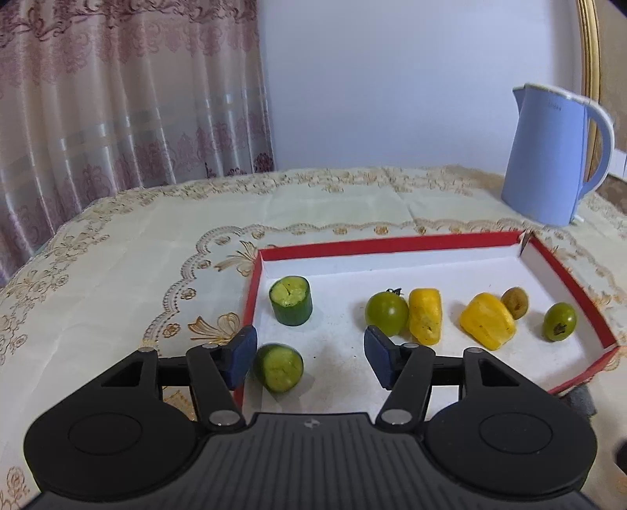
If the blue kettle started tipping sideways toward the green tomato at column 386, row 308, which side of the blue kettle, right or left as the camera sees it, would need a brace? left
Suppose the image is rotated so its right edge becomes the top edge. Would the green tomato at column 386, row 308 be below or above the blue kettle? below
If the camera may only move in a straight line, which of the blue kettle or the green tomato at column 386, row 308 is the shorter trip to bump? the green tomato
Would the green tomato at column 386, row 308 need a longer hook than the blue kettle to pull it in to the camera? no
